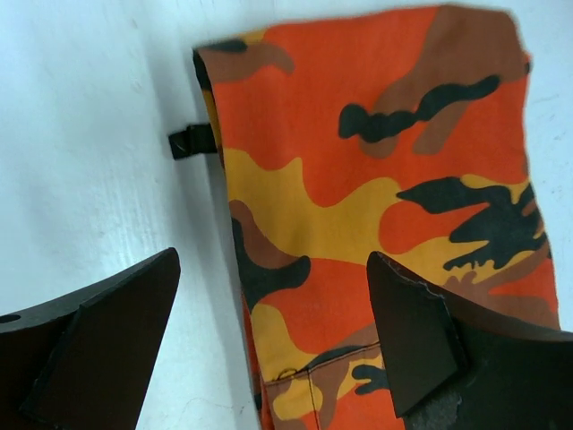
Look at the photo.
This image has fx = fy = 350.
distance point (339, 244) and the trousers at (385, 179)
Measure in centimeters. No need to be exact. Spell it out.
Five centimetres
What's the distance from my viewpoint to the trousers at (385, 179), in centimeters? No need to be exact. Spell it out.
Twenty-one centimetres
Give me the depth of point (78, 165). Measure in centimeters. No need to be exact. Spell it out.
Twenty centimetres
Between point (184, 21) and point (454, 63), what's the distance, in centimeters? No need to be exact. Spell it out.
Sixteen centimetres
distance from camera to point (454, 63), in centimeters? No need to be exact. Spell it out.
Twenty-one centimetres
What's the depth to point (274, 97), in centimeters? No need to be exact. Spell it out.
Eighteen centimetres
